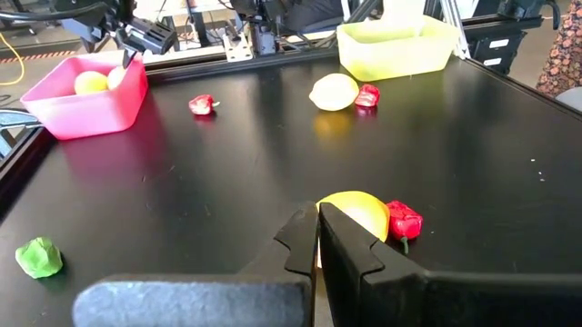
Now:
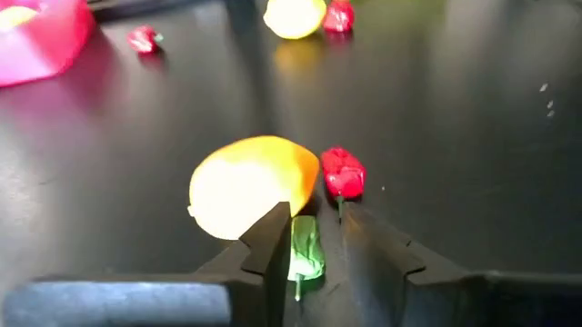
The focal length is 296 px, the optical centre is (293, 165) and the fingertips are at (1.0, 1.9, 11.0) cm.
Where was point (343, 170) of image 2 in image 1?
[407, 217]
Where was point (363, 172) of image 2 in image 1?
[421, 219]
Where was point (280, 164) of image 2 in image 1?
[370, 211]
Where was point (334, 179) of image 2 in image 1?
[400, 224]
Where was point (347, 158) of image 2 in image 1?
[406, 209]
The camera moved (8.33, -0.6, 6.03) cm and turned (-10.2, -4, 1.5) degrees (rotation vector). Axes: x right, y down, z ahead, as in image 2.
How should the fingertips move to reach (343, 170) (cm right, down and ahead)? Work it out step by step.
Same point in image 1: (407, 217)
Lens distortion: small
With the camera's turn undone = (407, 217) rotated by (10.2, 4, -1.5) degrees = (430, 161)
Shift in x = 430 - 343 = 87 px
Pixels from centre = 430 - 293 = 137 px
Depth = (focal length * move right - pixels from centre * move ahead) / shift = (296 * 8.33 - 137 * 6.03) / 87 = (2465.68 - 826.11) / 87 = 1639.57 / 87 = 18.8 cm
Right of the camera = (x - centre x) * depth / focal length = (343 - 293) * 18.8 / 296 = 3.2 cm
Down from the camera = (y - centre y) * depth / focal length = (170 - 165) * 18.8 / 296 = 0.3 cm
Offset = (right, down, depth) - fingertips = (3.2, 0.3, 18.8) - (1.0, 1.9, 11.0) = (2.2, -1.6, 7.8) cm
Between the fingers? no
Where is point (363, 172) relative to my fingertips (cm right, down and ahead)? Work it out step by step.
Same point in image 1: (421, 219)
Lens distortion: small
With the camera's turn undone = (421, 219) rotated by (10.2, 4, -1.5) degrees = (445, 163)
Shift in x = 445 - 363 = 82 px
Pixels from centre = 445 - 293 = 152 px
Depth = (focal length * move right - pixels from centre * move ahead) / shift = (296 * 8.33 - 152 * 6.03) / 82 = (2465.68 - 916.56) / 82 = 1549.12 / 82 = 18.9 cm
Right of the camera = (x - centre x) * depth / focal length = (363 - 293) * 18.9 / 296 = 4.5 cm
Down from the camera = (y - centre y) * depth / focal length = (172 - 165) * 18.9 / 296 = 0.4 cm
Offset = (right, down, depth) - fingertips = (4.5, 0.4, 18.9) - (1.0, 1.9, 11.0) = (3.5, -1.5, 7.9) cm
Between the fingers? no
